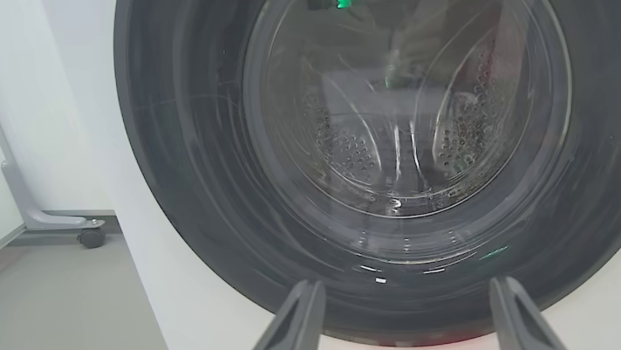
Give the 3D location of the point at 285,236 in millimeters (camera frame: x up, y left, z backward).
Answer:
(-61, 23, -427)

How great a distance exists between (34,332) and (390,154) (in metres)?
0.794

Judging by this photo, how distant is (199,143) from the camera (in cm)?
39.9

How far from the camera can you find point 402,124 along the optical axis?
0.417 meters

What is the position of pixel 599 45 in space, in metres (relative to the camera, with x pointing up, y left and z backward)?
(0.102, -0.221, -0.304)

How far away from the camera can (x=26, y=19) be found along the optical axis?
1.022 meters

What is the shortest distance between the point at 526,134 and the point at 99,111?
0.382 metres

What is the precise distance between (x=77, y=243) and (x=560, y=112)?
120.3 centimetres

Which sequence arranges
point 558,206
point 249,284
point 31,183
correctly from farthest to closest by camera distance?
1. point 31,183
2. point 249,284
3. point 558,206

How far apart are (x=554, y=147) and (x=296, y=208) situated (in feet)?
0.837

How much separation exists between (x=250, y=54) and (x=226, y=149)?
0.087 meters

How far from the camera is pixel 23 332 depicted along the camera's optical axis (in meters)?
0.879

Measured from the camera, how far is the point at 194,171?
0.402m

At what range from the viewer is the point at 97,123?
0.422 metres

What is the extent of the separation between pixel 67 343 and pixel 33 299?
20.5 centimetres

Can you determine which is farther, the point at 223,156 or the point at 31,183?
the point at 31,183

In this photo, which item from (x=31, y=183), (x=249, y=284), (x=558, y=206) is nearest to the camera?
(x=558, y=206)

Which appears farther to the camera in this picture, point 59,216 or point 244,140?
point 59,216

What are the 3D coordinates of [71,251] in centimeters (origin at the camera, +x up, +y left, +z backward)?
(-19.3, 57.8, -116.8)

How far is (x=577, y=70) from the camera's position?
1.056 ft

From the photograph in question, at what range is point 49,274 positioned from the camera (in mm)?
1072

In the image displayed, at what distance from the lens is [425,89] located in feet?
1.307

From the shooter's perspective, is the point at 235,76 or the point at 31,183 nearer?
the point at 235,76
